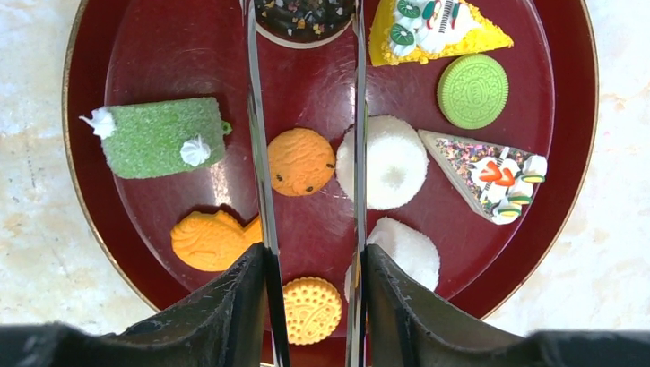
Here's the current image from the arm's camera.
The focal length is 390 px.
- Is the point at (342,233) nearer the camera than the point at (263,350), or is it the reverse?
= point at (263,350)
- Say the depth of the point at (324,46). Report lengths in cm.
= 22.5
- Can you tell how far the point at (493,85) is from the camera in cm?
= 23.5
